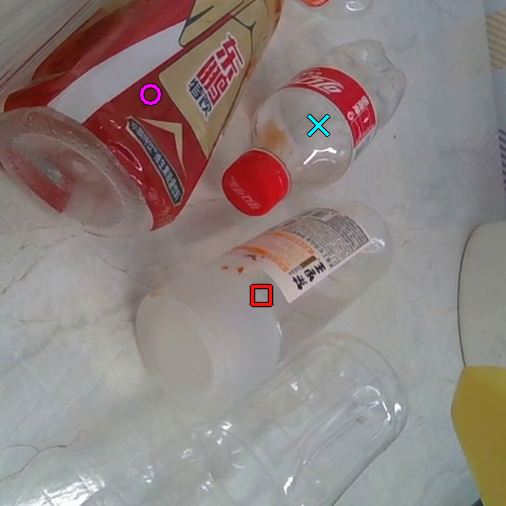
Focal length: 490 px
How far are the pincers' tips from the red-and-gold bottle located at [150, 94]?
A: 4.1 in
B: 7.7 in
A
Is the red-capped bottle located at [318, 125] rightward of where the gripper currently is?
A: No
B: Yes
B
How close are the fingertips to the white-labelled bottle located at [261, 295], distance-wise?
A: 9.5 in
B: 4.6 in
B
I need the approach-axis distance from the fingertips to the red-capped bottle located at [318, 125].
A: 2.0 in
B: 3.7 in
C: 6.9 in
C
